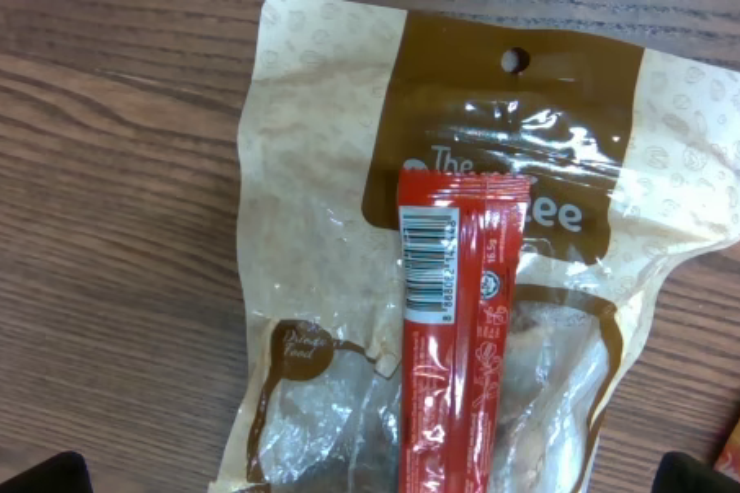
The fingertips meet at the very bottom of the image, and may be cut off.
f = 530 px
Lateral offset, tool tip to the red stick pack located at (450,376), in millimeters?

Right: 26 mm

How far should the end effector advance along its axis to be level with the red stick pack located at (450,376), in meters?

About 0.058 m

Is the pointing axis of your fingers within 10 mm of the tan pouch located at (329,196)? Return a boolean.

False

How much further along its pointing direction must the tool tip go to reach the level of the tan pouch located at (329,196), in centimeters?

About 8.2 cm

